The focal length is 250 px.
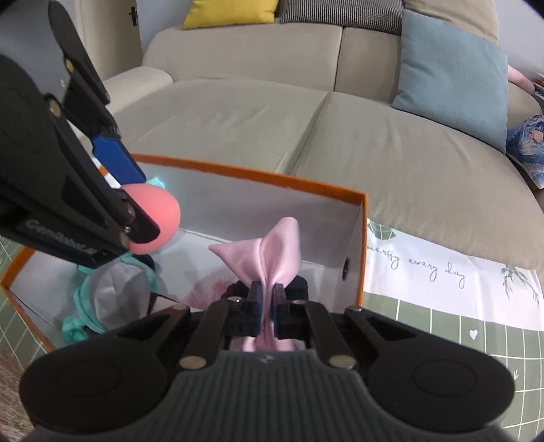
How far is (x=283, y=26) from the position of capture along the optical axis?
736mm

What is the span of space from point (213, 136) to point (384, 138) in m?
0.37

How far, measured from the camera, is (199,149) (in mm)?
472

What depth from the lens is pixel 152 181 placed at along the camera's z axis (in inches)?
10.38

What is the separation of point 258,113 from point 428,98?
51.2 cm

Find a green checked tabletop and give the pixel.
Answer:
[443, 333]

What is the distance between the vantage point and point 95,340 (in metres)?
0.06

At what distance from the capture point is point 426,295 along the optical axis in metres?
0.26

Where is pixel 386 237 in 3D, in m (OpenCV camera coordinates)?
(0.161, 0.011, 0.323)

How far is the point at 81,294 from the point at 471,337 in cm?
43.9

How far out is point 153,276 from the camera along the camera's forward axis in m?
0.25

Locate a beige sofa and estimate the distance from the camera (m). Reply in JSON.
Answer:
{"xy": [306, 129], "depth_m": 0.541}

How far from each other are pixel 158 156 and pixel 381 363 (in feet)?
0.86

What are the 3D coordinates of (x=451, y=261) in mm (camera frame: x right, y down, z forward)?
(256, 46, 288)

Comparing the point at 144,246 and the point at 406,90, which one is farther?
the point at 406,90

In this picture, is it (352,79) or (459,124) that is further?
(352,79)

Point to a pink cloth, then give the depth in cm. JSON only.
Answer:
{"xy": [272, 251], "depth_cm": 17.2}

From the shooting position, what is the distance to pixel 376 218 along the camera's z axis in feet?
1.18

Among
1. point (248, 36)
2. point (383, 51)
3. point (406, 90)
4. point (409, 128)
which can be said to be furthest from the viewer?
point (248, 36)

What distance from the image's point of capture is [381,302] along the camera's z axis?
0.832 feet
